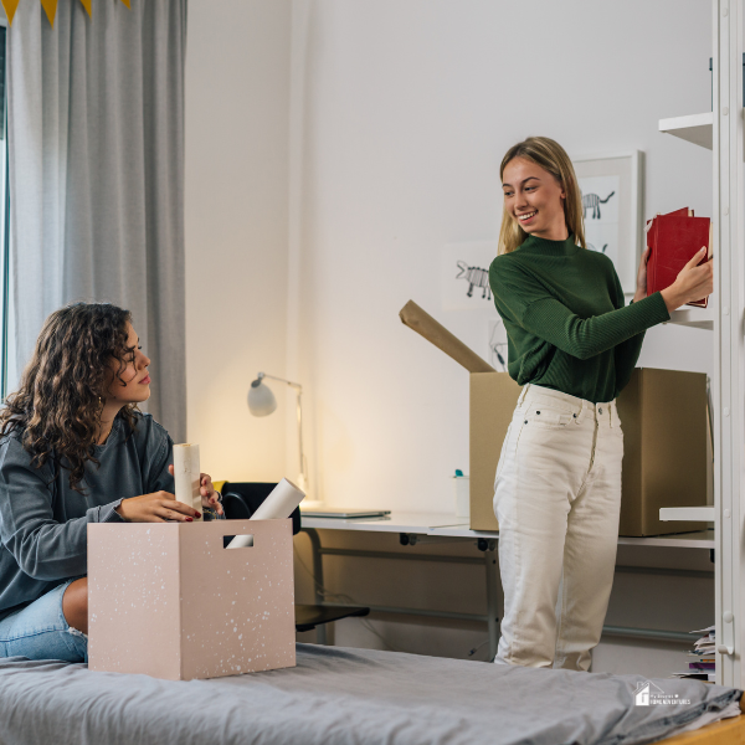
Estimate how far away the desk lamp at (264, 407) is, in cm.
700.8
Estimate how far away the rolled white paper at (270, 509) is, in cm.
491.1
